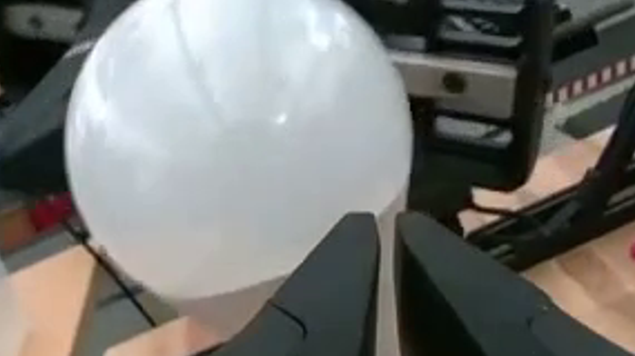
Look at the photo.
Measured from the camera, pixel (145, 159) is 134 millimetres away.
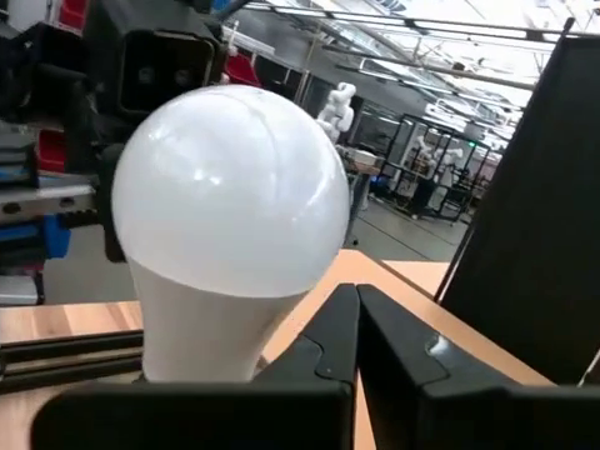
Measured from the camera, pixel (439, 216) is 6079 millimetres away.
